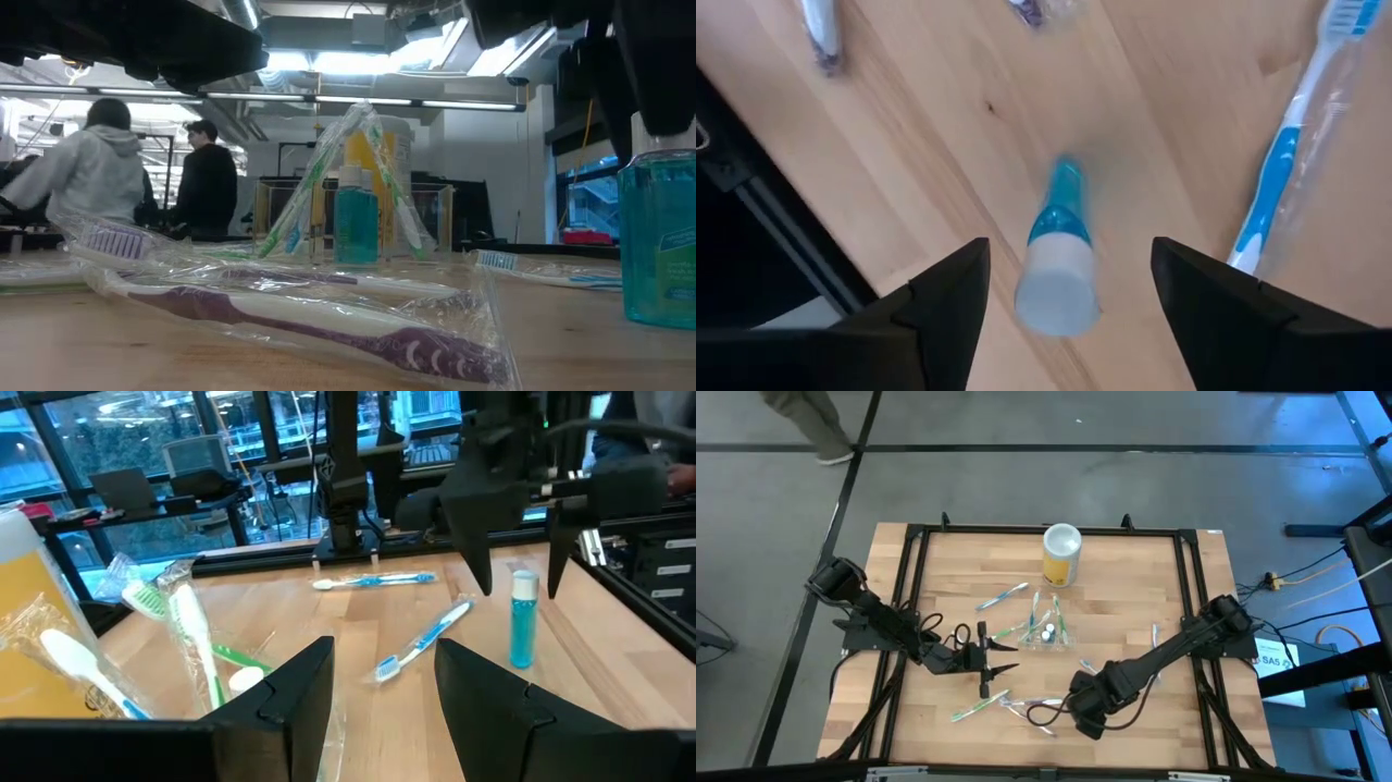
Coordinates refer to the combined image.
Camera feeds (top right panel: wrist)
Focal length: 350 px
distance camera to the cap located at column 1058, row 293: 9.1 centimetres
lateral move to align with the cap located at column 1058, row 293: left: 0.6 centimetres
